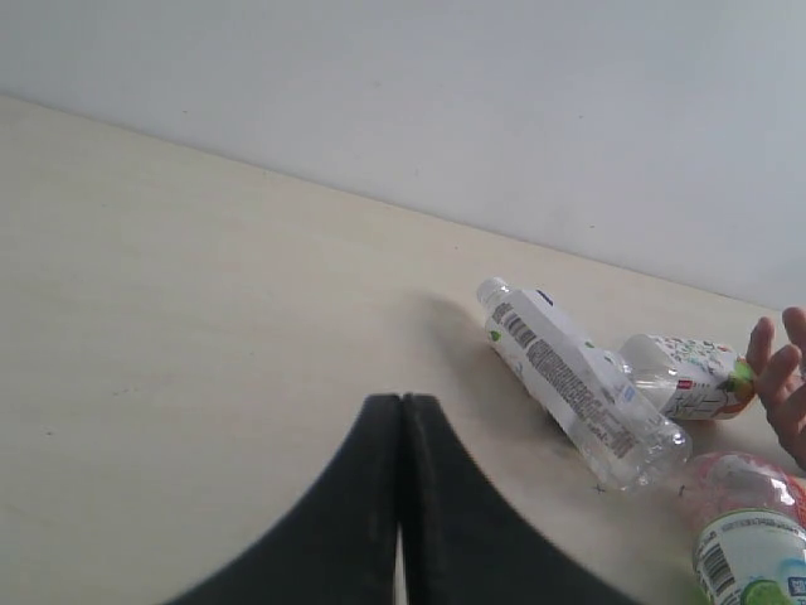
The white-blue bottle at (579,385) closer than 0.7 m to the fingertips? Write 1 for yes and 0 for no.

1

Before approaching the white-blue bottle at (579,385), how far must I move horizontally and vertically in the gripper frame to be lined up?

right by 0.125 m, then down by 0.155 m

